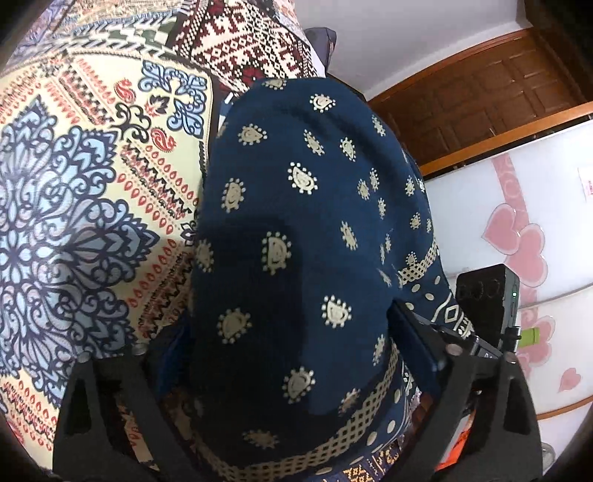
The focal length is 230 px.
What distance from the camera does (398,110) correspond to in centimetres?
147.2

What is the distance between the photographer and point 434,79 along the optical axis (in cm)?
118.2

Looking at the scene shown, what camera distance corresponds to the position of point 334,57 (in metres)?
1.175

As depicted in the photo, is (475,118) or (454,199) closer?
(454,199)

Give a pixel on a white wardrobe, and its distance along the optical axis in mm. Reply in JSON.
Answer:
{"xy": [463, 208], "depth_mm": 808}

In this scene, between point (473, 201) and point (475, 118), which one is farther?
point (475, 118)

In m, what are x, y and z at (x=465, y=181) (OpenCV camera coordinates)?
(0.752, -0.256, 0.789)

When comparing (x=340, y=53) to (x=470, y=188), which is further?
(x=340, y=53)

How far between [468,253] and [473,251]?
2.8 centimetres

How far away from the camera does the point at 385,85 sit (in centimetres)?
149.2

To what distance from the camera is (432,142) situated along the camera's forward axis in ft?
4.344

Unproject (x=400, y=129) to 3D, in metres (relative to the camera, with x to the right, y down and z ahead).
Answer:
(0.806, -0.848, 1.497)

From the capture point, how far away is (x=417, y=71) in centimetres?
125.4

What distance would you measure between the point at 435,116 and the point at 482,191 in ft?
2.923

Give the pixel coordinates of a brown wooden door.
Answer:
(482, 96)

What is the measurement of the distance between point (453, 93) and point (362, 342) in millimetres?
1868

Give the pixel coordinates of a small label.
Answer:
[587,184]

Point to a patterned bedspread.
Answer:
(93, 185)

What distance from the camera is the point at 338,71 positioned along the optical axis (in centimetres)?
133.3

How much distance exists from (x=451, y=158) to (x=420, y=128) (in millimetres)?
775

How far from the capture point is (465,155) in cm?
74.1
